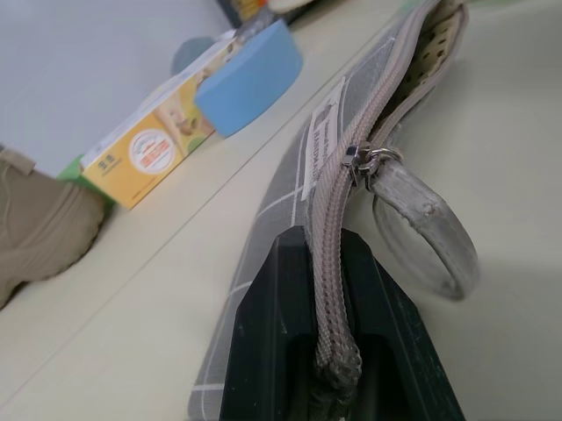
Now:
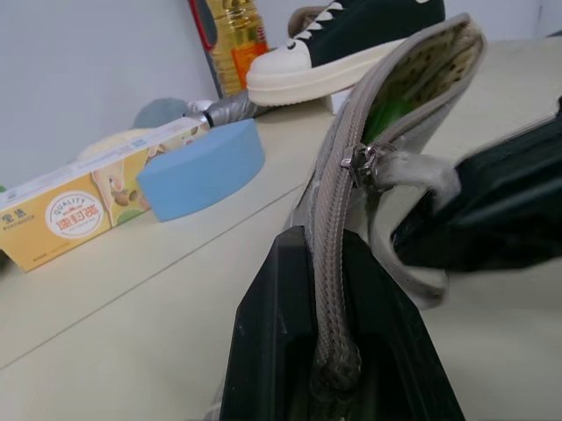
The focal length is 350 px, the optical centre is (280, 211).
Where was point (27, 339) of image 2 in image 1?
[152, 245]
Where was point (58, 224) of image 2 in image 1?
[141, 163]
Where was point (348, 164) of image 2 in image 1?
moved
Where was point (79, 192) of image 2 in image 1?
[150, 130]
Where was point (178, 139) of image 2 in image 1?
[218, 60]
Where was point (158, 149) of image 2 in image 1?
[203, 74]
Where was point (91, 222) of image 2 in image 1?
[167, 155]
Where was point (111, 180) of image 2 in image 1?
[172, 113]
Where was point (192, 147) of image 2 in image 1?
[232, 64]
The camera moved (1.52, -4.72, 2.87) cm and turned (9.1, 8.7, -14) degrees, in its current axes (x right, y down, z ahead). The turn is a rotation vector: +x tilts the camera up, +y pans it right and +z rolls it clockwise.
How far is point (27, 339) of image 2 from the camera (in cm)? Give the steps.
Same point in image 1: (152, 245)
Lens distortion: small
Without the rotation = (152, 245) rotated by (-9.1, -8.7, 14) degrees = (72, 264)
Parallax in y = 264 - 339 = -75 px
Pixels from centre = 264 - 211 = 53 px
Depth = (focal length * move down - pixels from centre * move ahead) / parallax = (350 * (-4.72) - 53 * 2.87) / (-75) = (-1652 - 152.11) / (-75) = -1804.11 / (-75) = 24.1 cm
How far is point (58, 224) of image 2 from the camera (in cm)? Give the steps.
Same point in image 1: (141, 163)
Lens distortion: small
Without the rotation = (141, 163) rotated by (-9.1, -8.7, 14) degrees = (89, 176)
Parallax in y = 176 - 224 = -48 px
Pixels from centre = 176 - 211 = -35 px
Depth = (focal length * move down - pixels from centre * move ahead) / parallax = (350 * (-4.72) - (-35) * 2.87) / (-48) = (-1652 - (-100.45)) / (-48) = -1551.55 / (-48) = 32.3 cm
